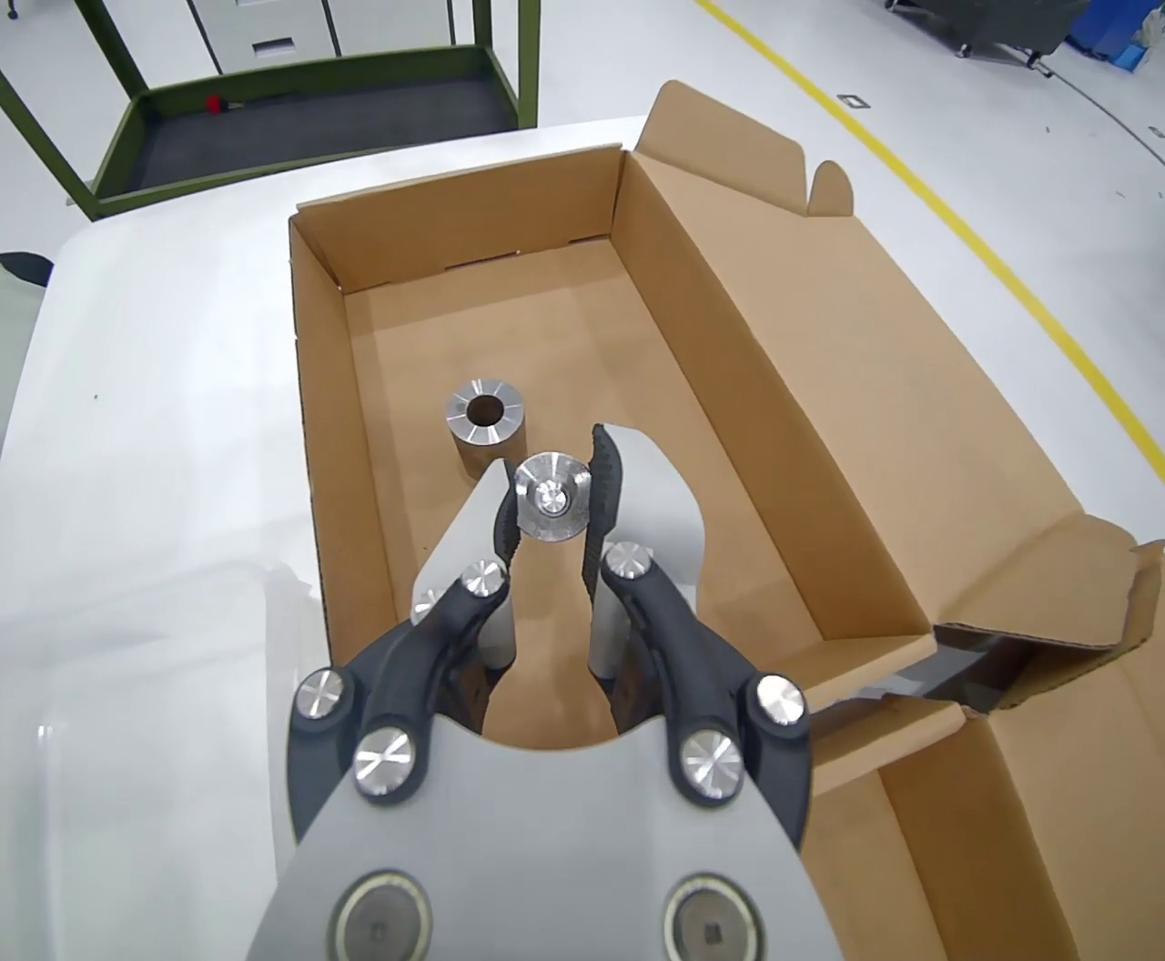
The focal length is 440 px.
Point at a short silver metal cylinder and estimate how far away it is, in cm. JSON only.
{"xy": [483, 411], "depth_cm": 21.9}
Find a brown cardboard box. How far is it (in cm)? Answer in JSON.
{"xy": [673, 288], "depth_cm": 26.8}
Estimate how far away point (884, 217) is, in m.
1.33
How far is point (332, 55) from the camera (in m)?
1.24
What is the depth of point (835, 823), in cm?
18.3
